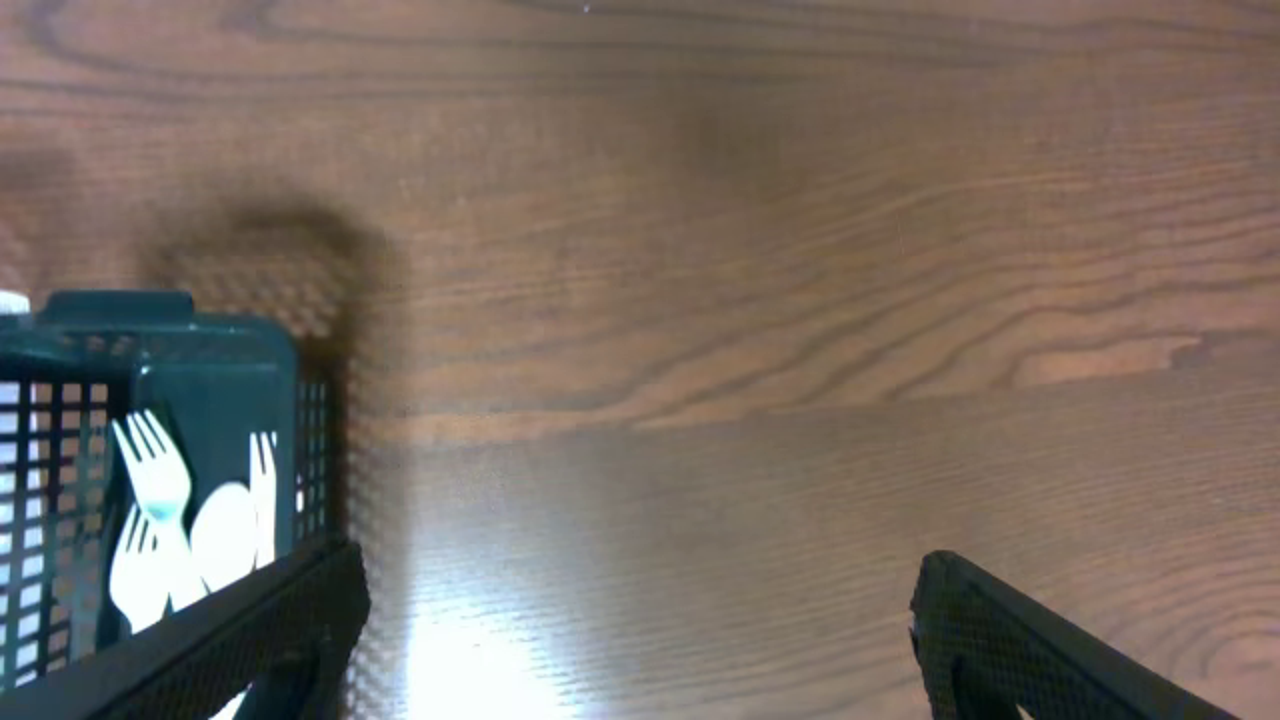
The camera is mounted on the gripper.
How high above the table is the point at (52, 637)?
About 1.9 cm

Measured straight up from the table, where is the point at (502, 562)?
About 0.0 cm

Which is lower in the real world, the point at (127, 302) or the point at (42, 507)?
The point at (42, 507)

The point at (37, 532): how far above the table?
About 2.1 cm

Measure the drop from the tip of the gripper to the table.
About 25.8 cm

